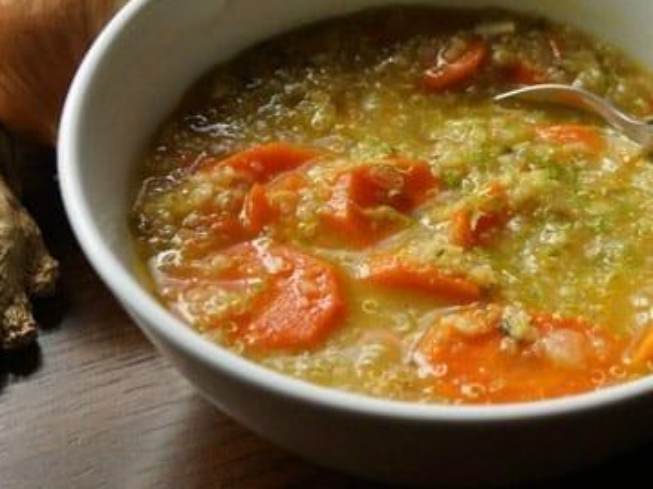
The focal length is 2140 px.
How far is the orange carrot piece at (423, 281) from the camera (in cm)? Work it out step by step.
Opposite edges: (367, 269), (483, 289)
True size ≈ 2.6 cm
Apparent size = √((483 - 367)² + (289 - 269)²) = 118 px
Depth = focal length × true size / apparent size = 2140 × 2.6 / 118 = 47.2 cm
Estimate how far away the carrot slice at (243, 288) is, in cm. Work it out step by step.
Opposite edges: (165, 272), (340, 323)
True size ≈ 4.0 cm
Apparent size = √((340 - 165)² + (323 - 272)²) = 182 px
Depth = focal length × true size / apparent size = 2140 × 4.0 / 182 = 47.0 cm
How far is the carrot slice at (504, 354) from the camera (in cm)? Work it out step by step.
Opposite edges: (412, 354), (620, 354)
True size ≈ 4.5 cm
Apparent size = 620 - 412 = 208 px
Depth = focal length × true size / apparent size = 2140 × 4.5 / 208 = 46.3 cm
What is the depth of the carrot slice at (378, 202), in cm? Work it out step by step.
Opposite edges: (325, 189), (434, 188)
True size ≈ 2.5 cm
Apparent size = √((434 - 325)² + (189 - 188)²) = 109 px
Depth = focal length × true size / apparent size = 2140 × 2.5 / 109 = 49.1 cm
